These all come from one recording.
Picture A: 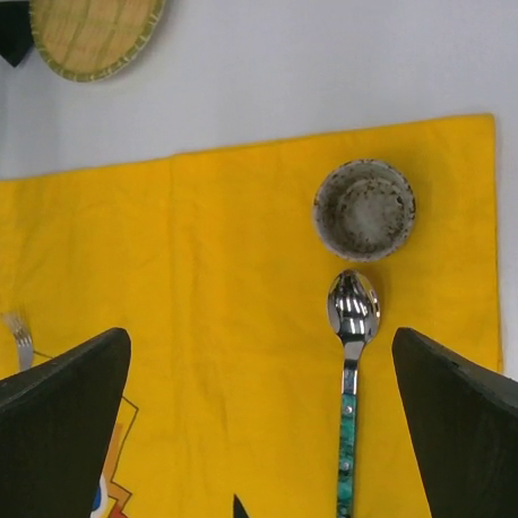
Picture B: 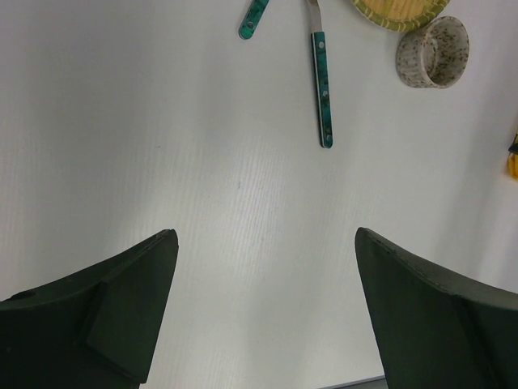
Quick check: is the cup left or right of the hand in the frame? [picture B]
right

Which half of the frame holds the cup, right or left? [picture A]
right

